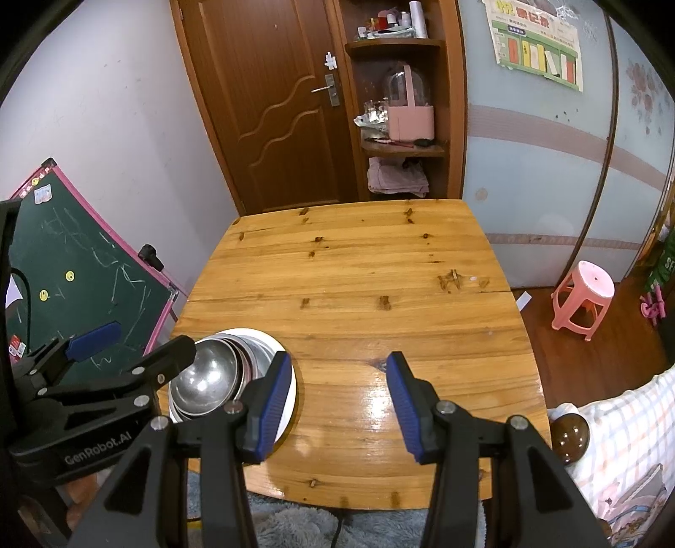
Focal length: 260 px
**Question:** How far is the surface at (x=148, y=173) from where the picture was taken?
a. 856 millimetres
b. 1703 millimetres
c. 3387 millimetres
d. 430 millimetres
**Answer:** a.

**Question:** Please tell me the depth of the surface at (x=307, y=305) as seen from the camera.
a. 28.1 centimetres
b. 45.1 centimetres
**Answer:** b.

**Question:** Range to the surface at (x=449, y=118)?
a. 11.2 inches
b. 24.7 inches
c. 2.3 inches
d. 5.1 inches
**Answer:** b.

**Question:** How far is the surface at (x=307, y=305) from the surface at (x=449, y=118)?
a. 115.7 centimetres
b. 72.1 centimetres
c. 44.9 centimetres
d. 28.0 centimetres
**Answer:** b.

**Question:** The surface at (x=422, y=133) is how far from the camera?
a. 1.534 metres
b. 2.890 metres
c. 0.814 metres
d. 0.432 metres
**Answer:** c.

